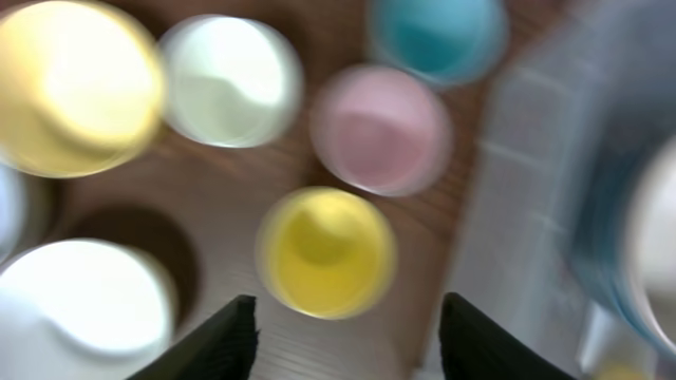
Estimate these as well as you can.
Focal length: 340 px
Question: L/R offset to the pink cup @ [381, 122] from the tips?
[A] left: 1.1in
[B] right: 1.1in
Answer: [B]

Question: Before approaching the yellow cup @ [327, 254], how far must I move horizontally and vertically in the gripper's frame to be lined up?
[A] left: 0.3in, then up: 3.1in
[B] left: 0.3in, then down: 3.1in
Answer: [B]

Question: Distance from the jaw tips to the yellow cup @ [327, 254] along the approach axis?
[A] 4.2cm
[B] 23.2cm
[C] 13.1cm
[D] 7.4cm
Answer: [C]

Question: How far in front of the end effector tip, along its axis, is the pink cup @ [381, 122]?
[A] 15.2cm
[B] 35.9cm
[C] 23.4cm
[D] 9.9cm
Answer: [A]

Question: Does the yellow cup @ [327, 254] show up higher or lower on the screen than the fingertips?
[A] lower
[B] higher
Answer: [B]

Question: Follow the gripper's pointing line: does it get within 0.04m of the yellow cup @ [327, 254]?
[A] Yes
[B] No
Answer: [B]

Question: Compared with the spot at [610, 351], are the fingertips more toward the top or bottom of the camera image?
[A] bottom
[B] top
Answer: [B]

